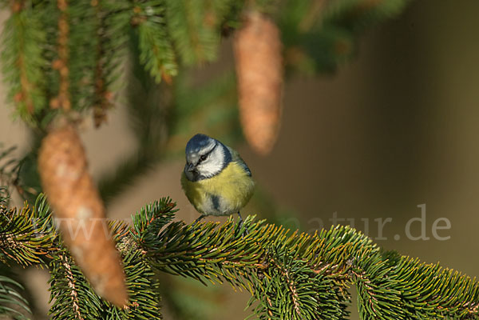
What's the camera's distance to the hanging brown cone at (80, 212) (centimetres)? 44
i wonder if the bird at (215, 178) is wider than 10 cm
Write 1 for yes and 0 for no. 0
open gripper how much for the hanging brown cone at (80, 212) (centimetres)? 3
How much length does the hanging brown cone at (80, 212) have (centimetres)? 11
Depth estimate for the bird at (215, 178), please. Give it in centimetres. 65
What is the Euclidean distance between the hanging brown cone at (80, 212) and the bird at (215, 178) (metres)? 0.22
